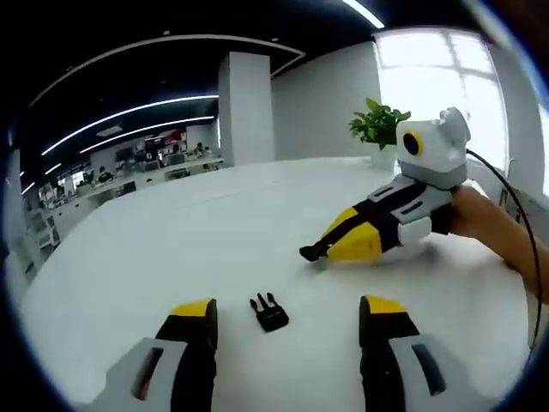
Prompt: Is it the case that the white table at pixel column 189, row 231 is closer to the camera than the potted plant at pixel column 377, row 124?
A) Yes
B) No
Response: A

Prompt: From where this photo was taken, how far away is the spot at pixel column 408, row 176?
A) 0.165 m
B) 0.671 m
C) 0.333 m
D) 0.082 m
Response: A

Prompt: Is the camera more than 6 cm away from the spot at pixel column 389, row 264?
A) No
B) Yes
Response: B

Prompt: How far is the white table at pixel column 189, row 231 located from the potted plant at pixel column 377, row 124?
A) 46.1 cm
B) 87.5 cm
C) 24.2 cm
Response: B

